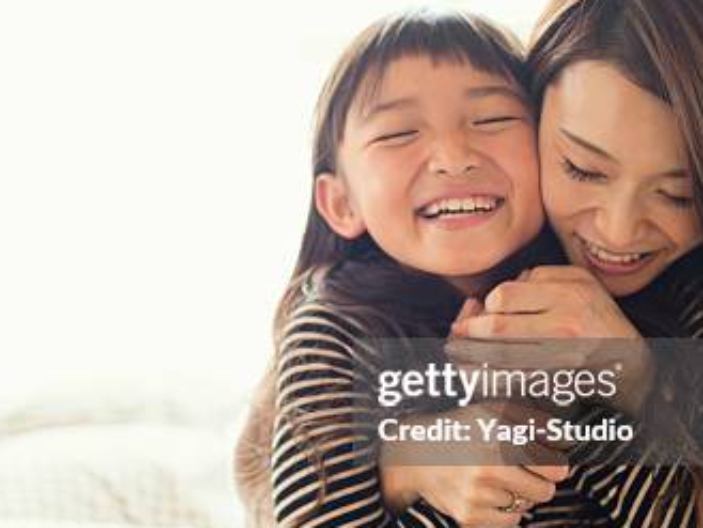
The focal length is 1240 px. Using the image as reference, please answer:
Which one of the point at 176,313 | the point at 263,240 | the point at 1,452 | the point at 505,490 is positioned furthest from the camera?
the point at 176,313

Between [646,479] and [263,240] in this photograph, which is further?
[263,240]

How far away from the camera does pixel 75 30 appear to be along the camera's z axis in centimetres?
212

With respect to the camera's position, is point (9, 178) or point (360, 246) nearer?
point (360, 246)

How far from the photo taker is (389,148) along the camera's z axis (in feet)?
2.89

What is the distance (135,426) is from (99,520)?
30 cm

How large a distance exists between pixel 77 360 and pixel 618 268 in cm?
149

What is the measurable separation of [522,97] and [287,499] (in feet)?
1.07

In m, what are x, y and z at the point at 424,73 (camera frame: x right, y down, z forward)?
(0.05, -0.13, 0.87)

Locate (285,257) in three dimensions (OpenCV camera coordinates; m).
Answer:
(-0.06, -0.01, 1.04)

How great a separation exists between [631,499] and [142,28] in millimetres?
1358

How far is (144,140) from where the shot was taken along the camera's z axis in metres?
2.07

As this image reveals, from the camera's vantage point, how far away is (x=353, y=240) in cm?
91

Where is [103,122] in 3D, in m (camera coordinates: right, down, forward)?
(-0.43, -0.25, 2.13)

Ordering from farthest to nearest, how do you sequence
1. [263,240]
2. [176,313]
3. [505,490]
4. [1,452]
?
[176,313] → [1,452] → [263,240] → [505,490]

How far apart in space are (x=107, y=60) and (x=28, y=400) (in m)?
0.59

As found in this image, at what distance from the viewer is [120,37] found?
2.06m

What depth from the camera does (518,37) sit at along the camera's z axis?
0.88 meters

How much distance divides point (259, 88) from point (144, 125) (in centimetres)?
72

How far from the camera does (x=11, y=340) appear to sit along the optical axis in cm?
218

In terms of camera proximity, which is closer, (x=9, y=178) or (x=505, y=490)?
(x=505, y=490)

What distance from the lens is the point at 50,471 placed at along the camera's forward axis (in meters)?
1.65

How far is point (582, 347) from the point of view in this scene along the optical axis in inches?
33.9
